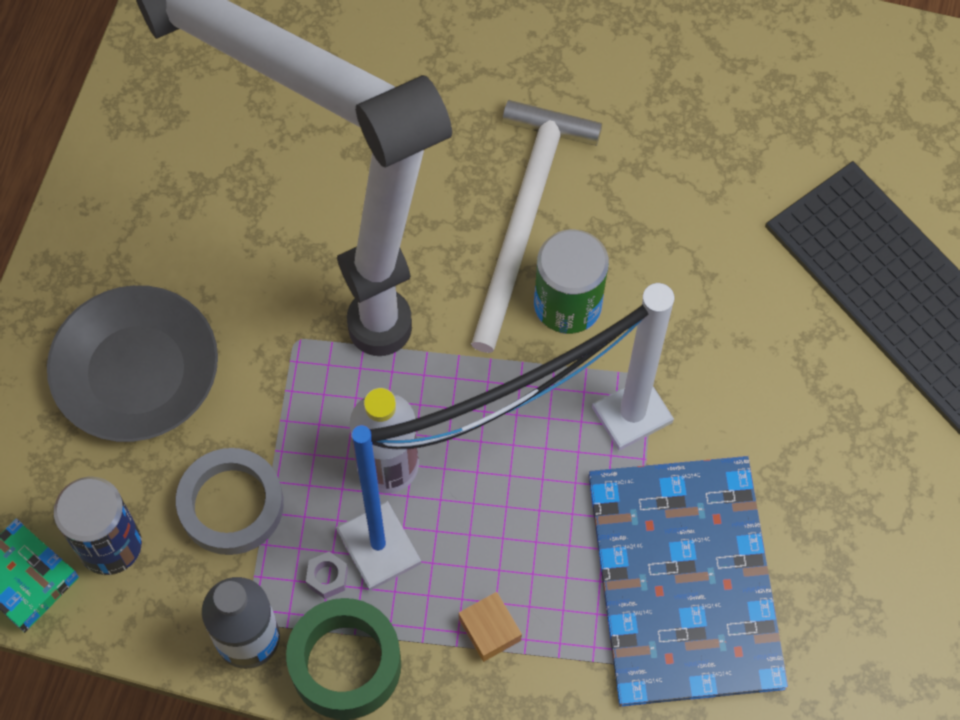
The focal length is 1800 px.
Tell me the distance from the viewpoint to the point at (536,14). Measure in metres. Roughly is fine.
2.1 m
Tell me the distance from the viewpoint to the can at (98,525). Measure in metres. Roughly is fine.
1.7 m
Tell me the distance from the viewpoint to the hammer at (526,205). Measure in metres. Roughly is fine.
2.0 m
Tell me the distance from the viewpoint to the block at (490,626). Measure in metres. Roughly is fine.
1.8 m
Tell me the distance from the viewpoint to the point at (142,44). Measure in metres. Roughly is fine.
2.1 m
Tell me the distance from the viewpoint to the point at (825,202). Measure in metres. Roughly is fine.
2.0 m
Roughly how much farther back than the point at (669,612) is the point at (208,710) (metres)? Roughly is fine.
0.9 m
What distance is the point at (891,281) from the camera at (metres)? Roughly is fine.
2.0 m
